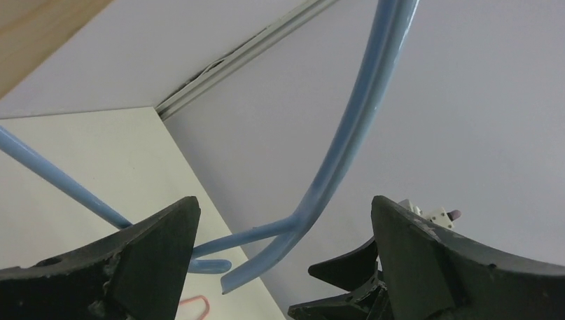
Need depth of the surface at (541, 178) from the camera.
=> about 657 millimetres
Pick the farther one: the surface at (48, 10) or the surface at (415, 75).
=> the surface at (415, 75)
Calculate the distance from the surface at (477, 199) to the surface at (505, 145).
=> about 136 millimetres
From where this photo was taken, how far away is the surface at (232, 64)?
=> about 720 millimetres
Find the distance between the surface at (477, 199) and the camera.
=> about 695 millimetres
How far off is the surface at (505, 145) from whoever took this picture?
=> about 658 millimetres
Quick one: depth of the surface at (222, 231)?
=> about 751 millimetres
